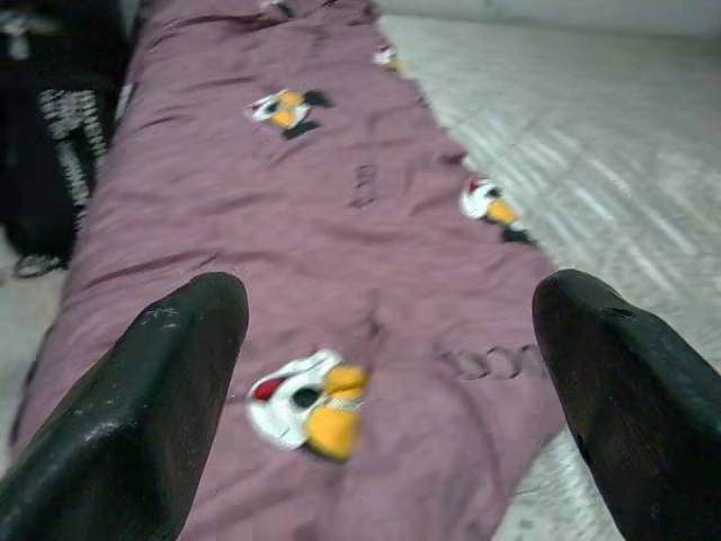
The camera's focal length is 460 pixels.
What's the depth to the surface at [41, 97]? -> 34.1 inches
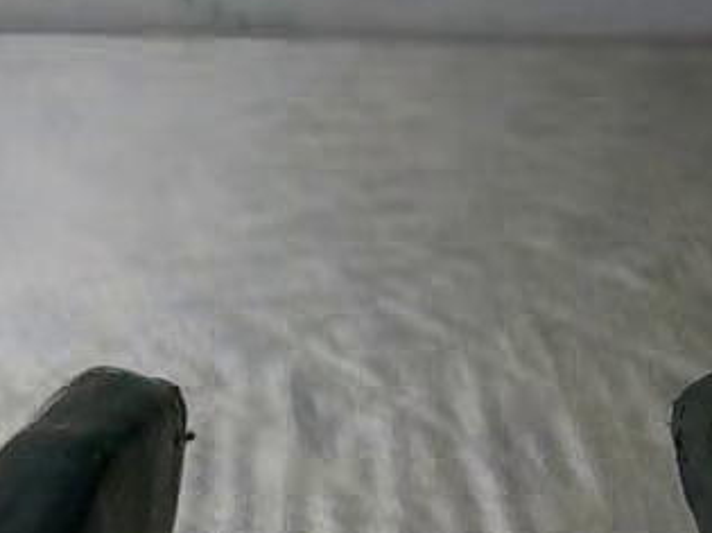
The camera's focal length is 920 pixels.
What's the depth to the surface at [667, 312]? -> 32.0 inches
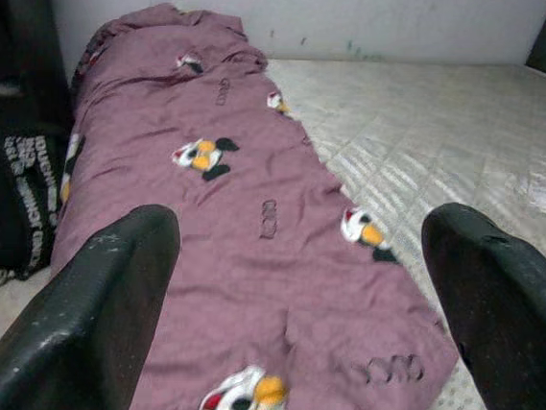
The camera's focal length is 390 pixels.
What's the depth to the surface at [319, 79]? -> 48.8 inches
